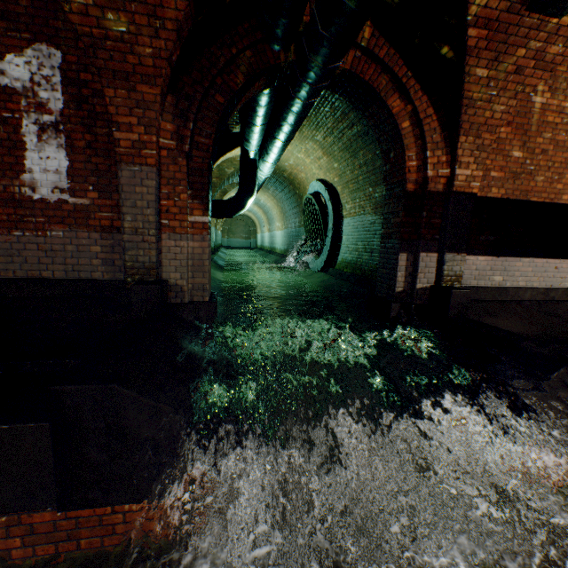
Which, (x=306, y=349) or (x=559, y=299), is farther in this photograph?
(x=559, y=299)

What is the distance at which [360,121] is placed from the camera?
249 inches

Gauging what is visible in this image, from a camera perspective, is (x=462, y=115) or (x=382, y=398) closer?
(x=382, y=398)

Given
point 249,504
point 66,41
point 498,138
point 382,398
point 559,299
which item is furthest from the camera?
point 559,299

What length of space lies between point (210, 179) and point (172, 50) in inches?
63.3

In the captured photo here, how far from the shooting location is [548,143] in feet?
16.7

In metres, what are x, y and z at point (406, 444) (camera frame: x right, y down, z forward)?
(1.23, 1.62, 2.87)

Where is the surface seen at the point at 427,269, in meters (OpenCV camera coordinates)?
(2.47, -0.25, 4.90)

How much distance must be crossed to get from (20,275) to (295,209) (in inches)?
502

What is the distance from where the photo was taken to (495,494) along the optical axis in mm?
3049

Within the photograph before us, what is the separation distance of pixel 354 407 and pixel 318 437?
1.99ft

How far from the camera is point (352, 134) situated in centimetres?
692

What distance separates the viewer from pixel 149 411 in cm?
212

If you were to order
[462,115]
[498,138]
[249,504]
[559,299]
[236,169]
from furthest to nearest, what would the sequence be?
[236,169] > [559,299] > [498,138] > [462,115] > [249,504]

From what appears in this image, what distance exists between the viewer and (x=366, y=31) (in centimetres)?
409

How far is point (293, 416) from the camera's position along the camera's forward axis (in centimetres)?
293

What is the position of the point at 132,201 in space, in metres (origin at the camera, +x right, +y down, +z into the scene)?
(-2.03, -1.10, 3.80)

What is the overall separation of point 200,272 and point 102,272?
134 cm

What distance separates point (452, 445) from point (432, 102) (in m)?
4.75

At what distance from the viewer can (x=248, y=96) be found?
4582 mm

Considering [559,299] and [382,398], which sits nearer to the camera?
[382,398]

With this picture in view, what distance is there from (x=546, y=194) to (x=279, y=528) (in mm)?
6764

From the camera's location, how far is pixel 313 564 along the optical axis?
2.98 metres
